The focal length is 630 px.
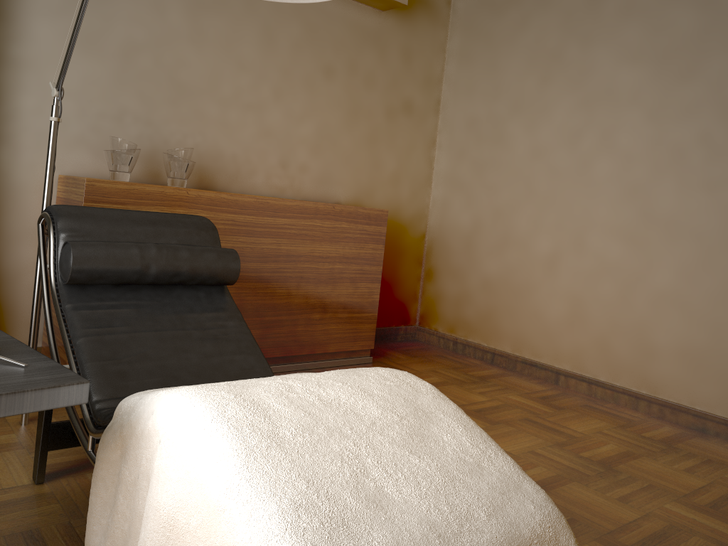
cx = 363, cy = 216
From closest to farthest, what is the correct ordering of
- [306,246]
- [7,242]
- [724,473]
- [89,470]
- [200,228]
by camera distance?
[89,470] < [200,228] < [724,473] < [7,242] < [306,246]

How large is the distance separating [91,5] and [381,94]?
5.99 ft

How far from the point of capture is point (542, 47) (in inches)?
151

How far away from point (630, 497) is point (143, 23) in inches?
115

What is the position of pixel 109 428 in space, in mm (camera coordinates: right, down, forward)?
(-556, 464, 1375)

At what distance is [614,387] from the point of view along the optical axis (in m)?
3.34

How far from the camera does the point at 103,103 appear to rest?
3.00 m

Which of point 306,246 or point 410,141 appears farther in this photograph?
point 410,141

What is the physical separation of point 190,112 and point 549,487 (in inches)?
95.0

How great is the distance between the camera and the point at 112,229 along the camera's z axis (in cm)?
207

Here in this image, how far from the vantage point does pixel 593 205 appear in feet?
11.5

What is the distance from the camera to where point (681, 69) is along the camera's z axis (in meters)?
3.20

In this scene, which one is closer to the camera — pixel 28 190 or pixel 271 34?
pixel 28 190

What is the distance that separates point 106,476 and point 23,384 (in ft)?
1.15

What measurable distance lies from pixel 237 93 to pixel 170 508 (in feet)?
8.76

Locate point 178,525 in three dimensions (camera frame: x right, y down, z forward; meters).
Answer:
(-0.31, 0.52, 1.06)

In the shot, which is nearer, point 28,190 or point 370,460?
point 370,460

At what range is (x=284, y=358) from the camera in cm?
328

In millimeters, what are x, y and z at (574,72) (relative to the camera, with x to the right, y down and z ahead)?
(1227, -843, 3668)

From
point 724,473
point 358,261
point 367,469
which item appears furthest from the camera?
point 358,261

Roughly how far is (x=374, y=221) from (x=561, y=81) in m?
1.40

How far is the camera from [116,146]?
9.02ft

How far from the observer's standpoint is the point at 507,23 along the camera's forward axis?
160 inches
